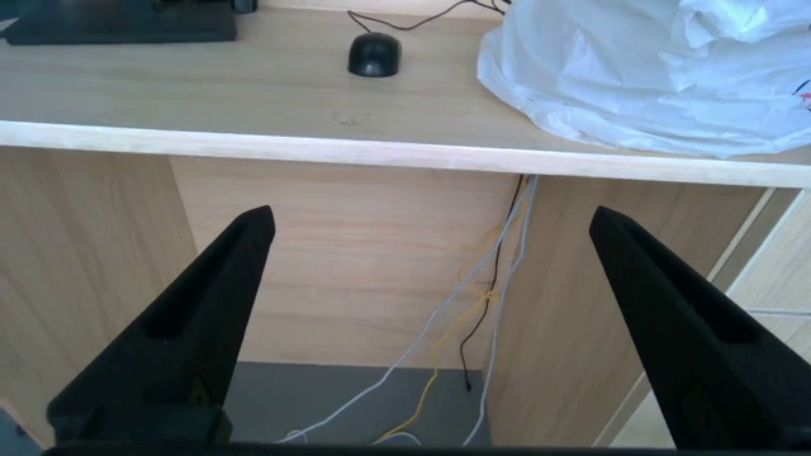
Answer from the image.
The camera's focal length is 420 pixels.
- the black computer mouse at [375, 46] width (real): 5.0 cm
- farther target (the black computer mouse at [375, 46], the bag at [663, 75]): the black computer mouse
